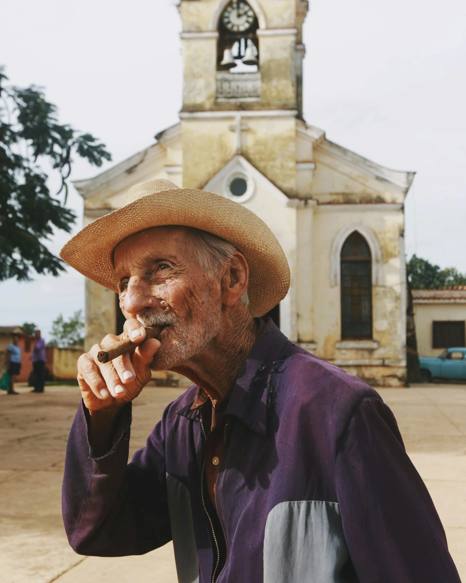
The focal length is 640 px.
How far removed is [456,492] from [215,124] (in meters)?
12.9

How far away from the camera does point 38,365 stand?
55.4ft

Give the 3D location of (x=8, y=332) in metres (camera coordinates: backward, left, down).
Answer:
(-19.41, 6.77, 1.22)

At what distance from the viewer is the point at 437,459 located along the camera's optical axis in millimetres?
7012

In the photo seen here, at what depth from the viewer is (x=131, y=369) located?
63.9 inches

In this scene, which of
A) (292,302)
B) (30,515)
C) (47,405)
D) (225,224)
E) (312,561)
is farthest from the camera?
(292,302)

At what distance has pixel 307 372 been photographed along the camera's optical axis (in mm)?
1660

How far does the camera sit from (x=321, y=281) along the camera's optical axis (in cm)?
1720

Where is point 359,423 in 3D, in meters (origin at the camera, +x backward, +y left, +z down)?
(-1.50, -0.29, 0.31)

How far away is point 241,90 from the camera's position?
55.0 ft

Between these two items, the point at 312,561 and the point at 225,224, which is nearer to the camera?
the point at 312,561

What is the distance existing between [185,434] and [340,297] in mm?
15452

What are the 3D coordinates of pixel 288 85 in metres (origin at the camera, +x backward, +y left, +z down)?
(-16.48, -1.41, -5.26)

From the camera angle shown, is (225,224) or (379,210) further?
(379,210)

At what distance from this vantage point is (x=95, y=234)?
210 centimetres

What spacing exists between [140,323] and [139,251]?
9.8 inches

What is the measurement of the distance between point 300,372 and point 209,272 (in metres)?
0.44

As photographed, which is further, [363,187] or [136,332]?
[363,187]

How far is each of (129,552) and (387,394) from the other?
541 inches

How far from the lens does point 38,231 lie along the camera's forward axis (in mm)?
12906

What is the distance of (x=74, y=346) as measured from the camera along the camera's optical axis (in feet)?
77.7

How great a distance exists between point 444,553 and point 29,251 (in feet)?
38.3

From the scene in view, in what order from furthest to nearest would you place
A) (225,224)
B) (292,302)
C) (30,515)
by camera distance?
(292,302) > (30,515) > (225,224)
